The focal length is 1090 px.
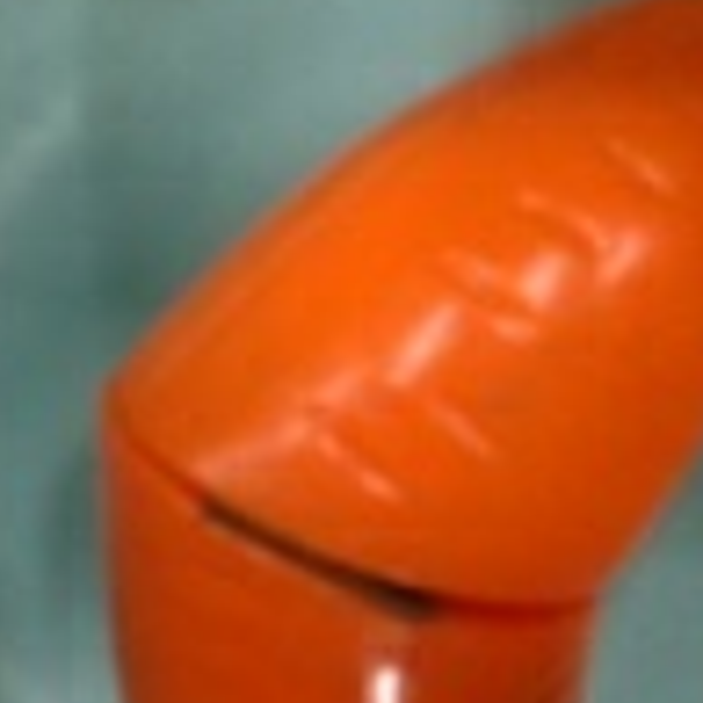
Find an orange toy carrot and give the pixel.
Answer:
[423,416]

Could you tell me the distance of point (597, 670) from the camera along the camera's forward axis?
0.104 metres

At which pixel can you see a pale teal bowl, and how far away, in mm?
(83, 112), 87 mm

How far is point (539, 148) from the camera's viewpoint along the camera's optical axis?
0.067 m

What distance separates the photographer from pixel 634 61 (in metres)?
0.070

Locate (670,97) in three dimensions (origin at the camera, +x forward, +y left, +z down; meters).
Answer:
(0.068, -0.020, -0.016)

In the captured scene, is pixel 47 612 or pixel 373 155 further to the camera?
pixel 47 612

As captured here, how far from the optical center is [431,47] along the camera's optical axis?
0.274 ft

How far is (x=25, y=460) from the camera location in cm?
9.9

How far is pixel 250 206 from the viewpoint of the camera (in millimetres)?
89

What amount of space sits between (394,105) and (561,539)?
0.037 metres

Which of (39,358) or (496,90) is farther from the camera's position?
(39,358)

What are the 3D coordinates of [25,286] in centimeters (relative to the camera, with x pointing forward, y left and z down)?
(9.3, 2.7, -0.5)

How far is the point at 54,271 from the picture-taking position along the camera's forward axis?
0.092 meters

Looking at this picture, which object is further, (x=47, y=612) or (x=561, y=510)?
(x=47, y=612)

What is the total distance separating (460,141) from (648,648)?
0.197 ft

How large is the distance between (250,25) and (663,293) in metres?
0.038

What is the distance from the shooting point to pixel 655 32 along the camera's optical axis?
0.071m
